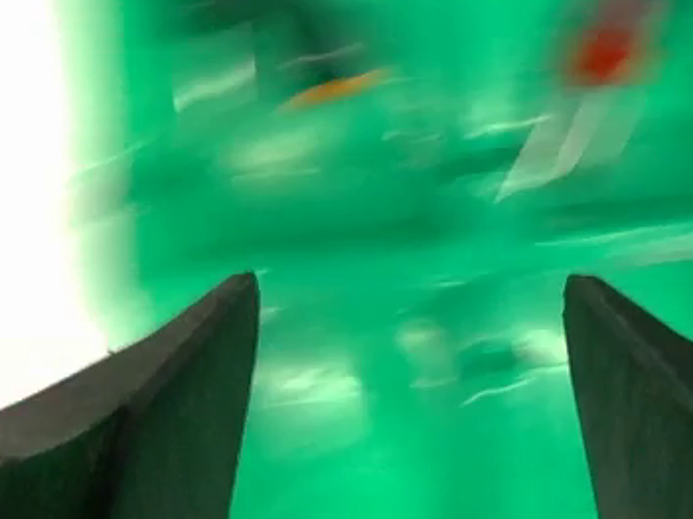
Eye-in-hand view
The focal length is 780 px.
<question>I want to know how far the green tray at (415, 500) is from the camera. (in metres) Leave out the unit.</question>
<answer>0.309</answer>
